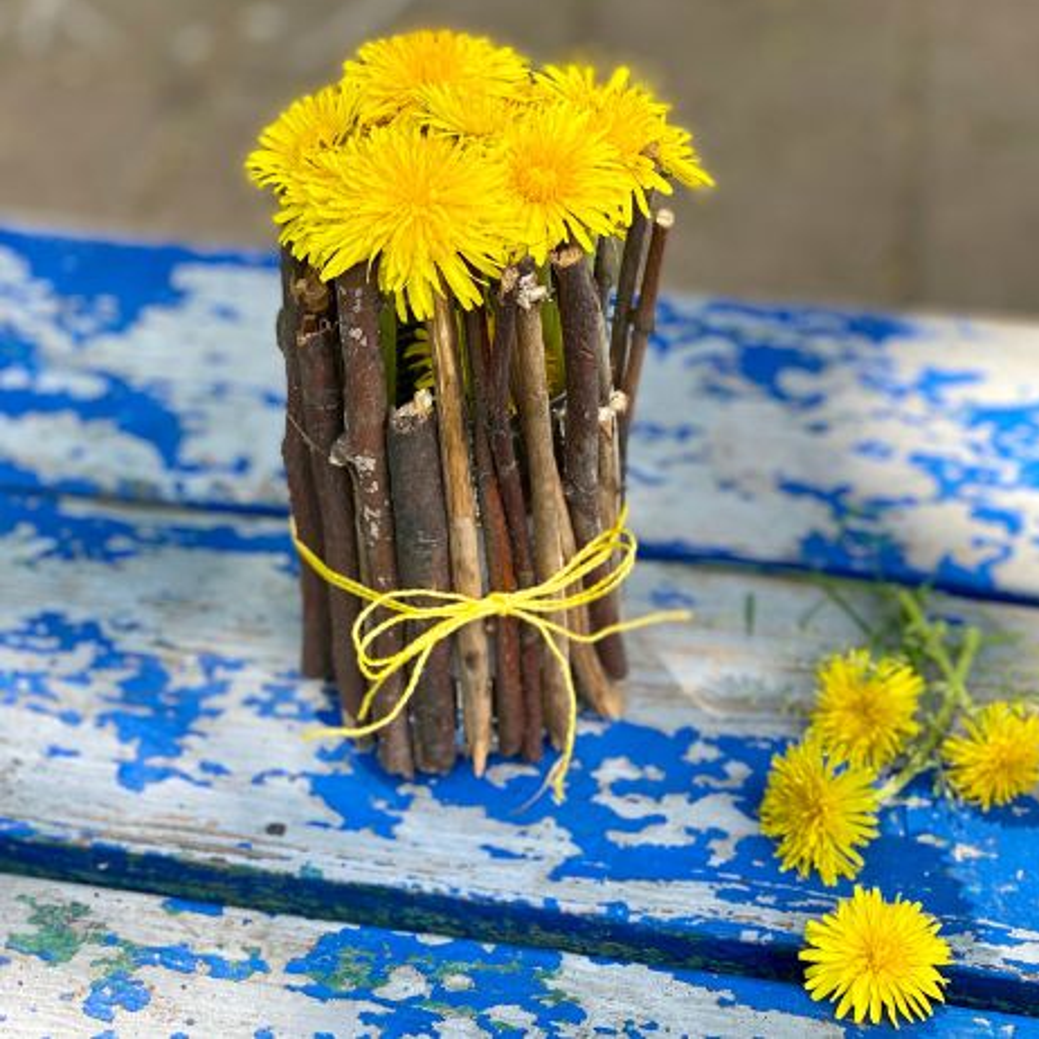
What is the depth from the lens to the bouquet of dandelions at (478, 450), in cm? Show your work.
Opposite edges: (458, 31), (540, 758)
Real span across the view ≈ 18.1 cm
Span in pixels = √((540 − 458)² + (758 − 31)²) = 732 px
Focal length ≈ 4260 px
Distance = focal length × real span / span in pixels = 4260 × 18.1 / 732 = 105.3 cm
